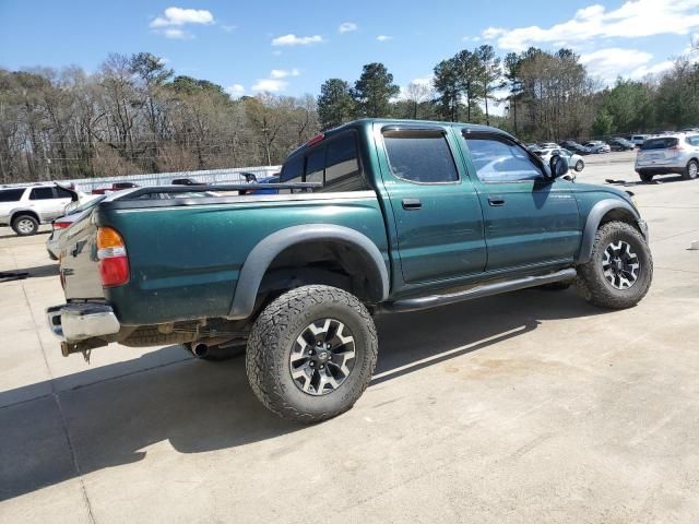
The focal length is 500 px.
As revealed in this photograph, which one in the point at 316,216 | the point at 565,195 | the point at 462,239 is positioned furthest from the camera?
the point at 565,195

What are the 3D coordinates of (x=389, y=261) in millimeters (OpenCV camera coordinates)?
(273, -4, 3418)

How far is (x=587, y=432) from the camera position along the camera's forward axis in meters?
2.73

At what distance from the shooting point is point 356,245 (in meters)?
3.21

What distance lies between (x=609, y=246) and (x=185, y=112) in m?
61.3

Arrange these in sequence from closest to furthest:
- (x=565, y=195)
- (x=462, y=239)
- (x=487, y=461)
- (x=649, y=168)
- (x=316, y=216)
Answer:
(x=487, y=461)
(x=316, y=216)
(x=462, y=239)
(x=565, y=195)
(x=649, y=168)

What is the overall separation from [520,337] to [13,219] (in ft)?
67.4

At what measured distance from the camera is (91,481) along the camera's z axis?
8.91 ft

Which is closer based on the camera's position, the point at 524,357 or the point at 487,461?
the point at 487,461

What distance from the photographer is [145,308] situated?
2660mm

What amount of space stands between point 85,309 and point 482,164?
10.2ft

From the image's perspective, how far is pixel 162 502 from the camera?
2.48m

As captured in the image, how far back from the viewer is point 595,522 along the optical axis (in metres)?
2.09

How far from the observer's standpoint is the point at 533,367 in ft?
12.0

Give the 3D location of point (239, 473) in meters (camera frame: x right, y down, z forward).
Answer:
(-0.59, 1.13, 2.67)

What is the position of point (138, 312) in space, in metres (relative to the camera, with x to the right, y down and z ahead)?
(-1.12, 0.27, 2.65)

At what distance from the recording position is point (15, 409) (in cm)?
375

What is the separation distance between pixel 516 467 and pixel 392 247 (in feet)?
5.11

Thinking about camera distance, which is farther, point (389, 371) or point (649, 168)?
point (649, 168)

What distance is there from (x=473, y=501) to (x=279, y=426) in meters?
1.34

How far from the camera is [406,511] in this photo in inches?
88.6

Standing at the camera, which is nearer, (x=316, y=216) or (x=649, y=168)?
(x=316, y=216)

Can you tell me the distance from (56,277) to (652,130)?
86.0 metres
